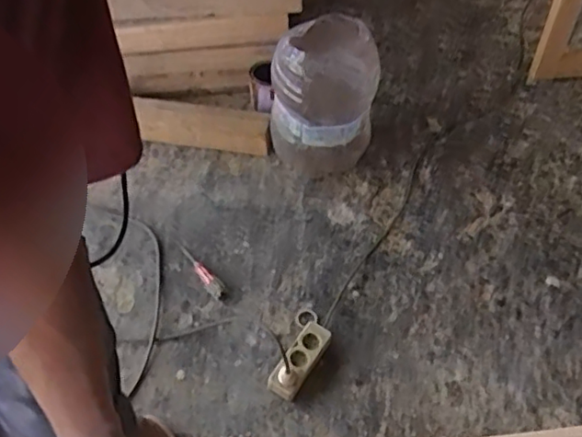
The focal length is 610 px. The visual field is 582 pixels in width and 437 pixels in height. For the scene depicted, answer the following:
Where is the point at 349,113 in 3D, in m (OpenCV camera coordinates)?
(0.133, -0.236, 1.385)

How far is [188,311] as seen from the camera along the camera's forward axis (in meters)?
1.31

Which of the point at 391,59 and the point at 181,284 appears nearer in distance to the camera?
the point at 181,284

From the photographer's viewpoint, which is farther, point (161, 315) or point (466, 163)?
point (466, 163)

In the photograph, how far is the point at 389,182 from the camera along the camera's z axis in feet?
4.99

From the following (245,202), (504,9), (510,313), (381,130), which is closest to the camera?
(510,313)

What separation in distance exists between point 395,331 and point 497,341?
8.35 inches

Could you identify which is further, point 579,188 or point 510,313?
point 579,188

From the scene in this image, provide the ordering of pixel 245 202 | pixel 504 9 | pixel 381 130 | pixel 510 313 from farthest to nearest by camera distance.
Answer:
pixel 504 9 > pixel 381 130 > pixel 245 202 > pixel 510 313

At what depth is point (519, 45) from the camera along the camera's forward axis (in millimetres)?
1840

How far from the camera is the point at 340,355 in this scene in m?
1.24

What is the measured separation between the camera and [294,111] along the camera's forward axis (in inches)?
53.97

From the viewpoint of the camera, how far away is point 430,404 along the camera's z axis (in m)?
1.19

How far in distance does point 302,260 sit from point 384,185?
0.30m

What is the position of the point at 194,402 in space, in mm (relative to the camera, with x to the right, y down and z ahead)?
(-189, 361, 1194)

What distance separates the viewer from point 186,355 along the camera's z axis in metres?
1.26

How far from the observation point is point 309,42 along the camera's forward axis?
1430 millimetres

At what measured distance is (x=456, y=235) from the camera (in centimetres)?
141.8

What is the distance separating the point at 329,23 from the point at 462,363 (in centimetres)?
79.6

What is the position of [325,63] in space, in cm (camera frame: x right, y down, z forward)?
(7.8, -35.5, 141.5)

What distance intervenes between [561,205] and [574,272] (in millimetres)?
211

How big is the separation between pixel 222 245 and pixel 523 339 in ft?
2.25

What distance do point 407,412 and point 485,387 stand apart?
168 millimetres
